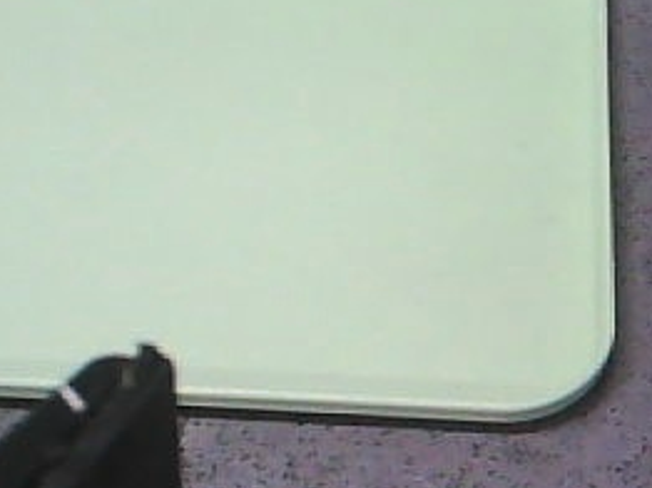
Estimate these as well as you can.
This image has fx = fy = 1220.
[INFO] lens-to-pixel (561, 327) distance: 392 millimeters
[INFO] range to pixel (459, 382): 382 millimeters
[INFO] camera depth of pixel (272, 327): 405 millimeters
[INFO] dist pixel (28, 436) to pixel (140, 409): 11 millimeters
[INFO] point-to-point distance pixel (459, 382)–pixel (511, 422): 22 millimeters
